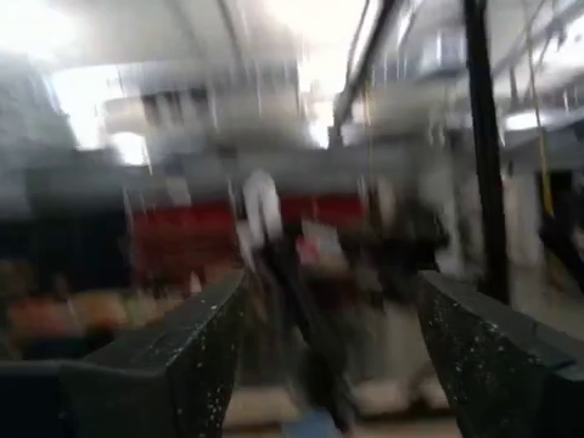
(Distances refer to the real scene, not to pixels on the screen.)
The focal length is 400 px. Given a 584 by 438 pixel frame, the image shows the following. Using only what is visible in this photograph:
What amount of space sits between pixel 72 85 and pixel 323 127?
2.26 m

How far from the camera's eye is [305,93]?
371.1 cm

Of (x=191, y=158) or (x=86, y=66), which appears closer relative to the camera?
(x=86, y=66)

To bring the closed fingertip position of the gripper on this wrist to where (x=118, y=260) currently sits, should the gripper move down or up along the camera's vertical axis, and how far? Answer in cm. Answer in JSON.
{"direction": "down", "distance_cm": 36.9}

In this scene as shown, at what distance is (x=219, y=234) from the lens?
12.609ft

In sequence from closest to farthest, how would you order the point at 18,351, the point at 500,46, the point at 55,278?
the point at 18,351, the point at 500,46, the point at 55,278

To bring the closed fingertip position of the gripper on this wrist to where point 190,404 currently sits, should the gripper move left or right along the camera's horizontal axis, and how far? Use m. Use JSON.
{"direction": "left", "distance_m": 0.030}

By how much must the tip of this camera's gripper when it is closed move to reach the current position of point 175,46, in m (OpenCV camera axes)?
(-0.960, -1.426, 3.135)

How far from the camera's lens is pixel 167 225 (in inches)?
149.77

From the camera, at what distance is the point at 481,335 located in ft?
0.24

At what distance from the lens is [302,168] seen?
3.78 metres

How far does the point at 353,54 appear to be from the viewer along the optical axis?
3.30 metres

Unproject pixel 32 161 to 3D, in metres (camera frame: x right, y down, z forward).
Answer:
(-2.413, -0.537, 3.707)

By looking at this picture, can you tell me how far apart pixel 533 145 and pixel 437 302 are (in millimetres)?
3843

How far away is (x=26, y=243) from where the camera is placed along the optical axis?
3.59m

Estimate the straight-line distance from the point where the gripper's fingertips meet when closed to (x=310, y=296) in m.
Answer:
0.73

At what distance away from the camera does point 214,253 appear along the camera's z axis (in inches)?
149.19

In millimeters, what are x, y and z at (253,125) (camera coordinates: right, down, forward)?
(-365, -892, 3801)

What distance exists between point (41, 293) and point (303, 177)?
255.7 centimetres

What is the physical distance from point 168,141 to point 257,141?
85.4 cm

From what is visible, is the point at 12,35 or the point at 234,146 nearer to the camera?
the point at 12,35

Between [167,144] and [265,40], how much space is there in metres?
1.37

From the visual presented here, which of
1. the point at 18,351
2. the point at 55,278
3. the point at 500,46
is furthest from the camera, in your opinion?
the point at 55,278

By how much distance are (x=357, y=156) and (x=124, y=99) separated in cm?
227.5

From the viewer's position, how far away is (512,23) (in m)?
3.08

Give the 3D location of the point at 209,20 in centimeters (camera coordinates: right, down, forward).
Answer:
(-62.9, -152.7, 304.2)

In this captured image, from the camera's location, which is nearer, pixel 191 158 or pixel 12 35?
pixel 12 35
